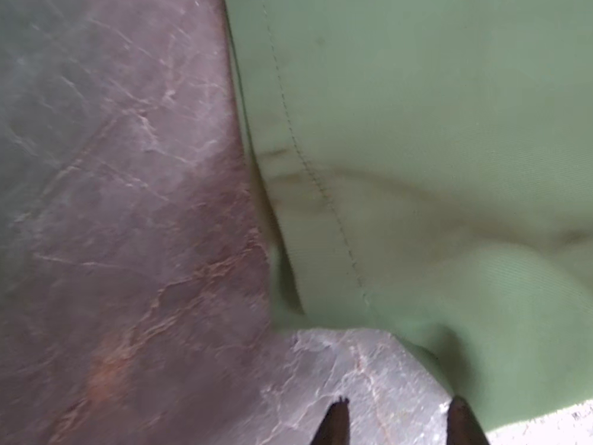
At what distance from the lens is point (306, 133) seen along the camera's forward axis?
0.160m

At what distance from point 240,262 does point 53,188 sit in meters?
0.068

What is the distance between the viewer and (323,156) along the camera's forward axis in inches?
6.24

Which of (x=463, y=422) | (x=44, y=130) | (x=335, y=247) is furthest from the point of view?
(x=44, y=130)

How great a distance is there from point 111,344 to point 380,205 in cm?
10.2

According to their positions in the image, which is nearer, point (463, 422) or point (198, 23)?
point (463, 422)

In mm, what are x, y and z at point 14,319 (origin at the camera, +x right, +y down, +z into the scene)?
(-88, 29, 162)

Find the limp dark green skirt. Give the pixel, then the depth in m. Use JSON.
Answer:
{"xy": [541, 87], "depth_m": 0.149}

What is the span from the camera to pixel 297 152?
0.160 meters

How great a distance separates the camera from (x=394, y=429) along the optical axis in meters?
0.150

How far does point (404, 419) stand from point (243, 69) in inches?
5.57

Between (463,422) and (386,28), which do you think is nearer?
(463,422)

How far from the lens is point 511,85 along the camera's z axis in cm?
15.0

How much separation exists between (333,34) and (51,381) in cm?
15.1

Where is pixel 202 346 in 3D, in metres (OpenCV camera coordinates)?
(-0.030, 0.041, 0.158)

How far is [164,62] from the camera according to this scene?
17.2 cm

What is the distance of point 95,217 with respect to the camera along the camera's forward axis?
0.542ft

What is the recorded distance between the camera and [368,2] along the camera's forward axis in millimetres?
159
